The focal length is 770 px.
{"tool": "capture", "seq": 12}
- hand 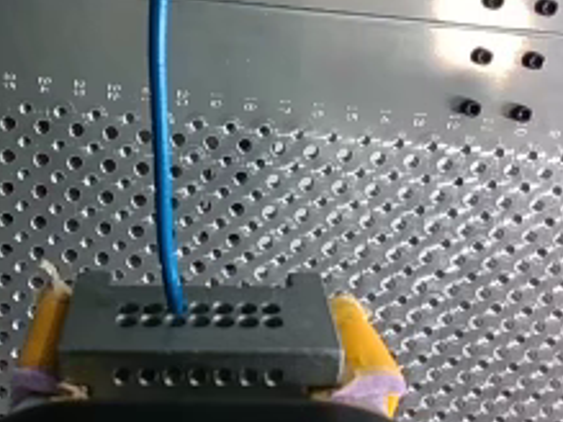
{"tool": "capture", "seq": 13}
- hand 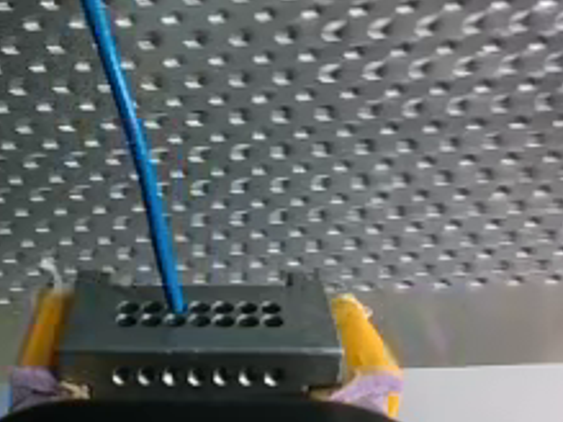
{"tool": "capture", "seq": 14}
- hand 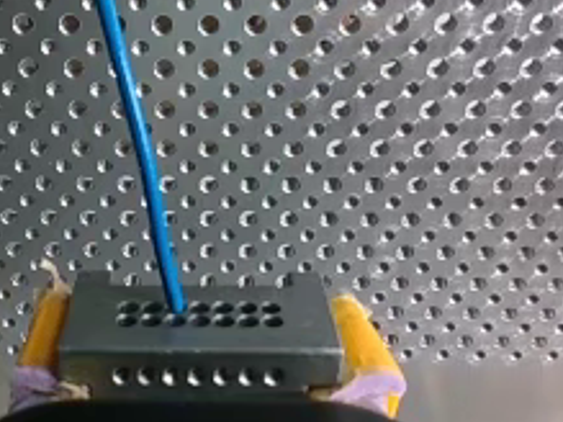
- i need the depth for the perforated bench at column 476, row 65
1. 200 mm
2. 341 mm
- 2.
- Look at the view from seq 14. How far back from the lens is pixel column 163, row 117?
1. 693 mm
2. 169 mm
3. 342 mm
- 3.
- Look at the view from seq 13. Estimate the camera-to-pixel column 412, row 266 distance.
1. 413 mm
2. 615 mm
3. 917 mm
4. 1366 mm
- 1.
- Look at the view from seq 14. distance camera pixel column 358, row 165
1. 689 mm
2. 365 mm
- 2.
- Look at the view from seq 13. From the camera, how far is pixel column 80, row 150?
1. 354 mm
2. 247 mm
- 1.
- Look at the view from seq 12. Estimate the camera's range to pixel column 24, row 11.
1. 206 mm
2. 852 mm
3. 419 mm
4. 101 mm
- 3.
